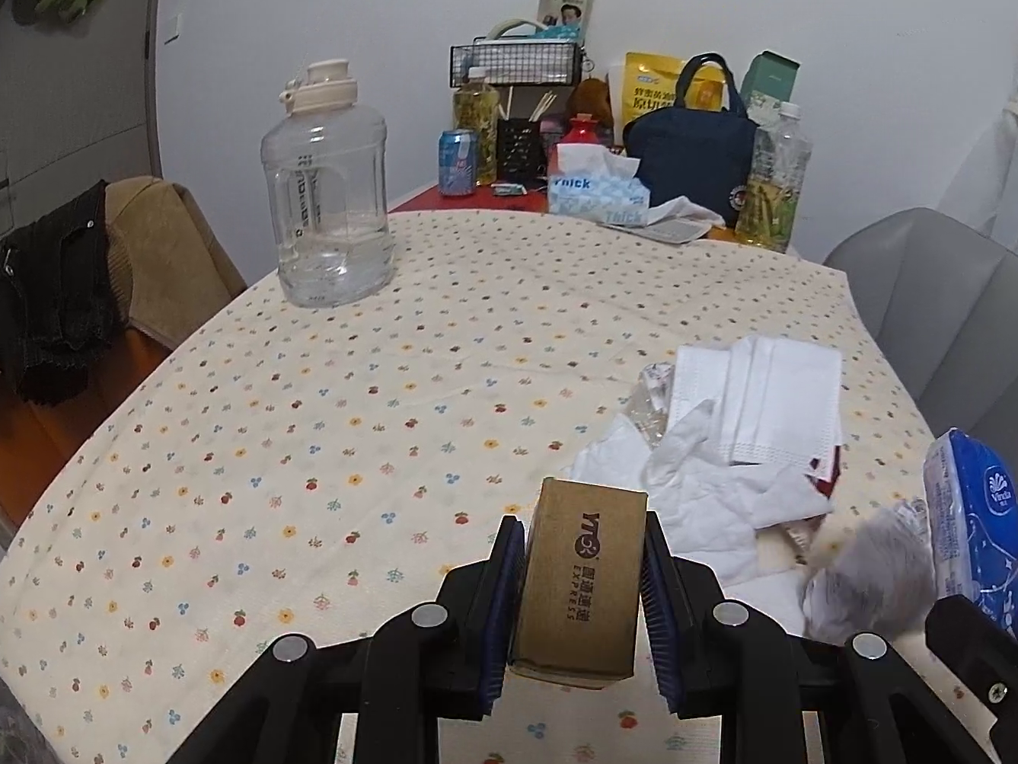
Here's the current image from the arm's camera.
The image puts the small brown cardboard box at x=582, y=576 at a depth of 98 mm.
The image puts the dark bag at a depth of 628 mm.
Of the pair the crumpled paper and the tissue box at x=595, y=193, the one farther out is the tissue box.
